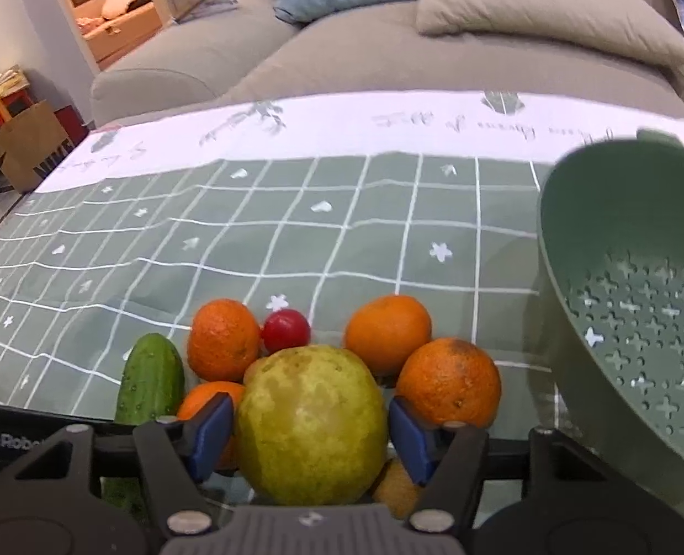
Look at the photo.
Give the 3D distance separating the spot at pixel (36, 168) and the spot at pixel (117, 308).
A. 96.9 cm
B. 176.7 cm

B

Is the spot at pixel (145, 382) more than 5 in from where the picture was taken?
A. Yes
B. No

A

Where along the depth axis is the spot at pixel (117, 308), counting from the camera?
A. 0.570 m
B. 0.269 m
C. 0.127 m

B

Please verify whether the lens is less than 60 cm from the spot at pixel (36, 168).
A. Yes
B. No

B

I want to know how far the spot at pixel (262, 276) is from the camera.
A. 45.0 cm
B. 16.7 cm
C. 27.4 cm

C

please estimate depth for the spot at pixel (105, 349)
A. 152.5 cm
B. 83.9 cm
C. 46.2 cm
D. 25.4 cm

D

